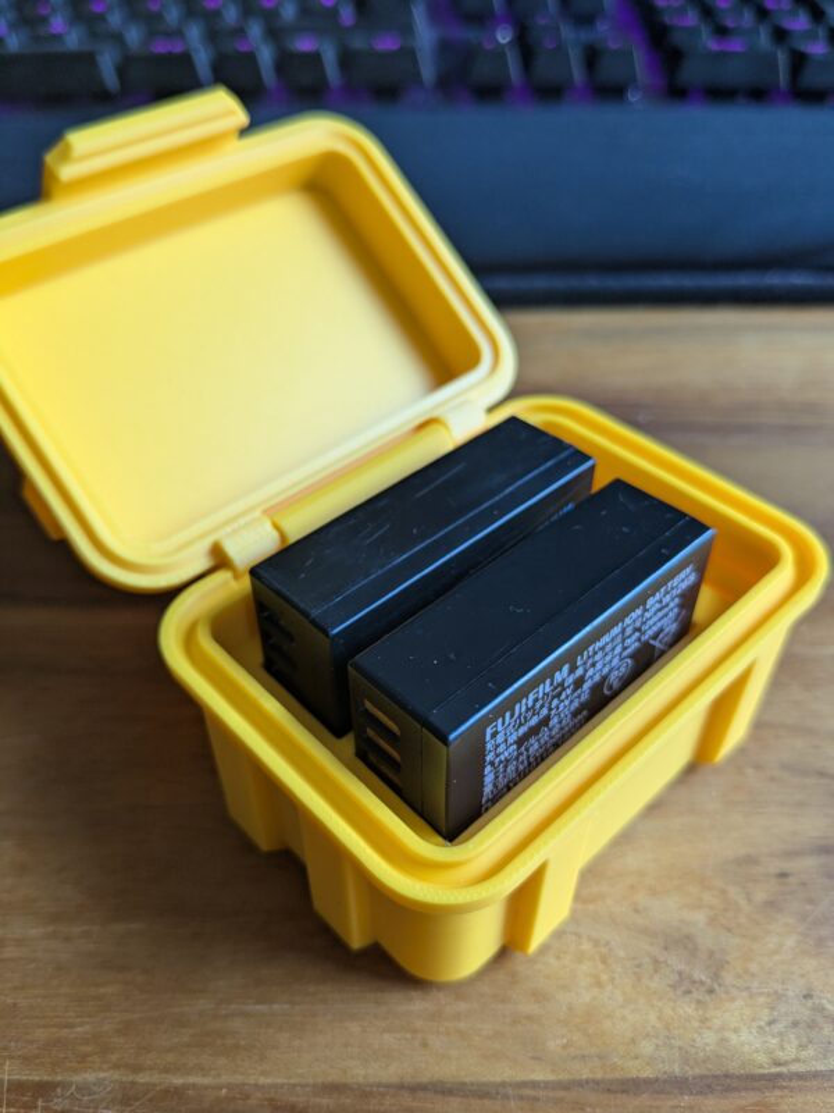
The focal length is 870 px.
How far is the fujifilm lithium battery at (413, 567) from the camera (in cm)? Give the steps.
Opposite edges: (276, 681), (533, 426)
Physical size ≈ 5.1 cm
Size in the image = √((533 - 276)² + (681 - 426)²) = 362 px
Distance = focal length · physical size / size in the image = 870 · 5.1 / 362 = 12.3 cm
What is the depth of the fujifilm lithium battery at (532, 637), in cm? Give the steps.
Opposite edges: (376, 776), (678, 510)
Physical size ≈ 5.2 cm
Size in the image = √((678 - 376)² + (776 - 510)²) = 402 px
Distance = focal length · physical size / size in the image = 870 · 5.2 / 402 = 11.3 cm
